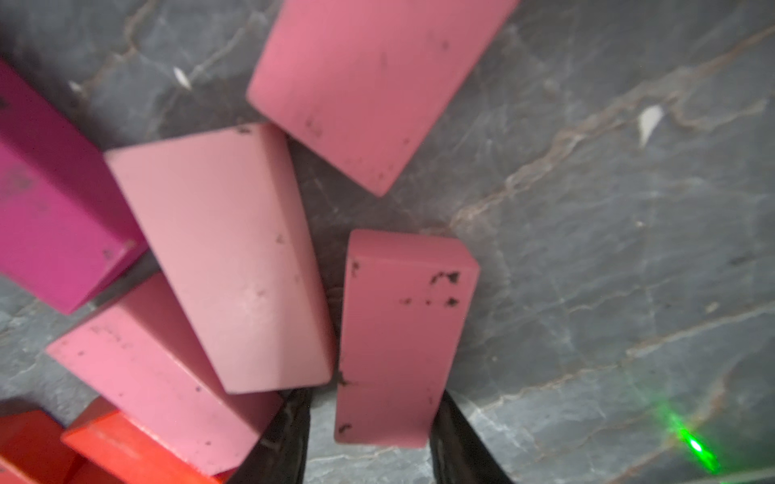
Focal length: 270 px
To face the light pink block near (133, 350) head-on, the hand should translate 0.058 m left and 0.037 m up.
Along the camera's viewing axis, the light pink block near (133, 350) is 0.065 m out.
